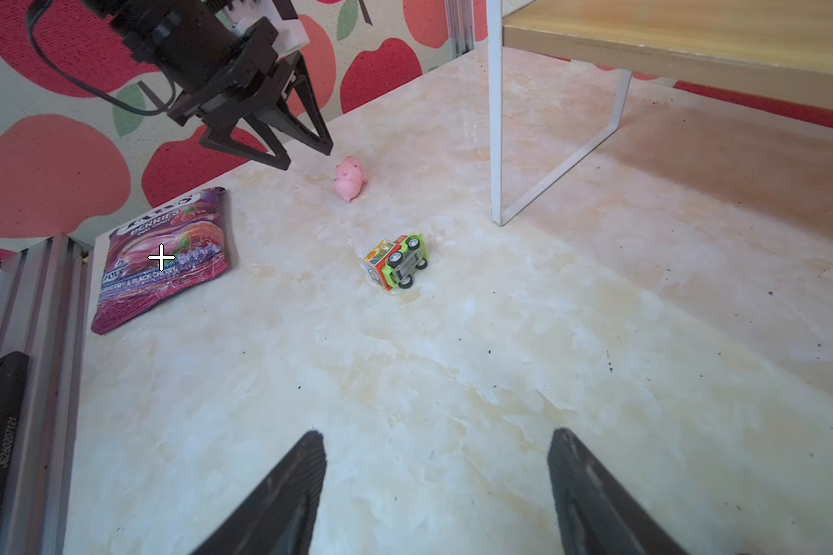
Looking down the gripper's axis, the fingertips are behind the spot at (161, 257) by 23.6 centimeters.
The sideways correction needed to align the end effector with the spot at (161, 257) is 28.0 centimeters left.
